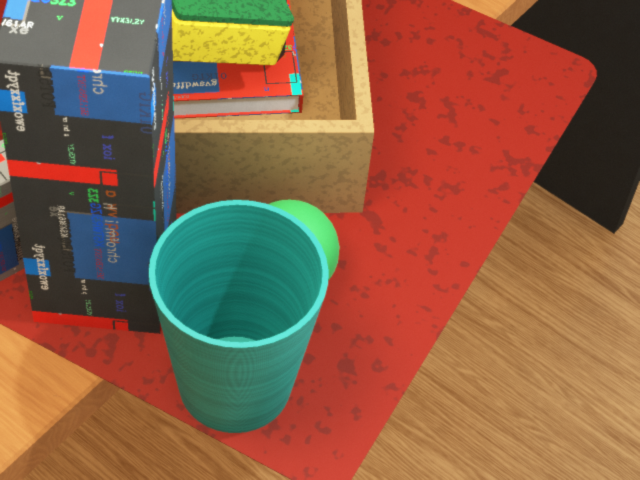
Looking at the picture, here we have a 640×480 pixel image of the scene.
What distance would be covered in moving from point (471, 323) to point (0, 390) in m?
0.895

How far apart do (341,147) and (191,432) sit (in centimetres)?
74.9

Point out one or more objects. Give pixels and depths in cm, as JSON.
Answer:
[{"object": "cup", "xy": [237, 298], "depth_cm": 81.1}]

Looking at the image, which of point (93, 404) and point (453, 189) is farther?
point (453, 189)

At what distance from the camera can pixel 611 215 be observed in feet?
5.597

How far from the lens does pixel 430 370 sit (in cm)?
159.9

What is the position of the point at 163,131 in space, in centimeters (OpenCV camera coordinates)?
(-7.9, -5.5, 74.7)

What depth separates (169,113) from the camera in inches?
30.25

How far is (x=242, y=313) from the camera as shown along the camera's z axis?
82.0cm

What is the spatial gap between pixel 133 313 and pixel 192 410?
6.6 centimetres

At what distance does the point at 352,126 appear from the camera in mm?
838

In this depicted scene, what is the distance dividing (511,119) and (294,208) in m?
0.193

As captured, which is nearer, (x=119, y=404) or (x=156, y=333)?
(x=156, y=333)

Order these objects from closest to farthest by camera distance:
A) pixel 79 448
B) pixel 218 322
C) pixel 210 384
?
pixel 210 384 < pixel 218 322 < pixel 79 448

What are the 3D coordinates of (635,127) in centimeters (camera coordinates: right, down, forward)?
(33.8, -12.0, 158.9)

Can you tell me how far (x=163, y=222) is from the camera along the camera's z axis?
0.792m

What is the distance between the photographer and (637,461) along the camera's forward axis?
155.0 cm

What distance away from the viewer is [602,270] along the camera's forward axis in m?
1.692
